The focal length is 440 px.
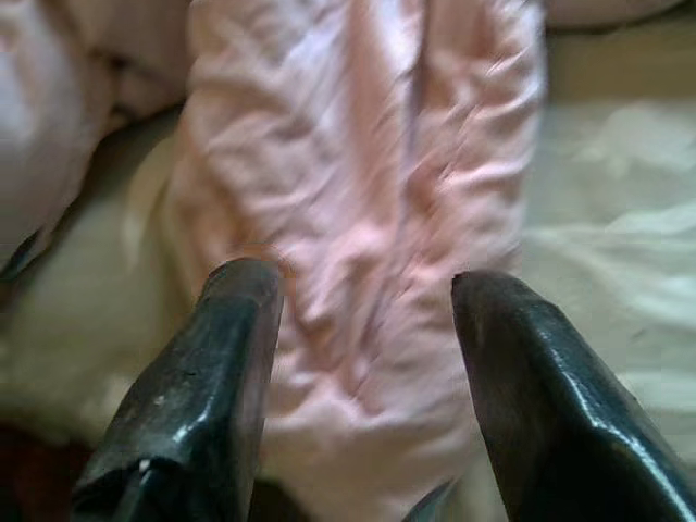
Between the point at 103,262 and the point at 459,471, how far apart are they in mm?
172

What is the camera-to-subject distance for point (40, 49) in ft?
0.566

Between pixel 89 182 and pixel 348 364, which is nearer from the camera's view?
pixel 348 364

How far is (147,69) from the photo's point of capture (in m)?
0.192

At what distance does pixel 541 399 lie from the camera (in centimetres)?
6.1

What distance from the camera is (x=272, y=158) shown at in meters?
0.154

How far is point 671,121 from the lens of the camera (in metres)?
0.214

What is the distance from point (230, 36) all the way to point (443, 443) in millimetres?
160

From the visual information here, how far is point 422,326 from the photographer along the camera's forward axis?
0.491 feet

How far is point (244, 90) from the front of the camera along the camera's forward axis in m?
0.153

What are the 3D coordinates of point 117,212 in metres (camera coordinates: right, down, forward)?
(-0.104, -0.020, 0.199)

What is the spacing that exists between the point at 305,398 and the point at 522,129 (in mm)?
128

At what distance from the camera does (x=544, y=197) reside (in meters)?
0.198

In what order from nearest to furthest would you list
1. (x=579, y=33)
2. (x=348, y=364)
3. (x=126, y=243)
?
(x=348, y=364) < (x=126, y=243) < (x=579, y=33)

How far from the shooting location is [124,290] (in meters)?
0.192

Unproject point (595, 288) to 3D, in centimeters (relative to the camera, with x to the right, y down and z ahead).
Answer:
(10.5, 1.3, 18.0)

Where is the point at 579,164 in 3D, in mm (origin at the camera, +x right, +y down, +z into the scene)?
(112, -44, 205)

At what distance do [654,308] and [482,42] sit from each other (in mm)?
127

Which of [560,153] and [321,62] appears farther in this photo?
[560,153]

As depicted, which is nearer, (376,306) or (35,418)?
(376,306)

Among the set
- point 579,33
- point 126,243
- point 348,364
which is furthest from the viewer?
point 579,33

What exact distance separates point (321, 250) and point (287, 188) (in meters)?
0.025

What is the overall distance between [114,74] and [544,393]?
0.208 metres
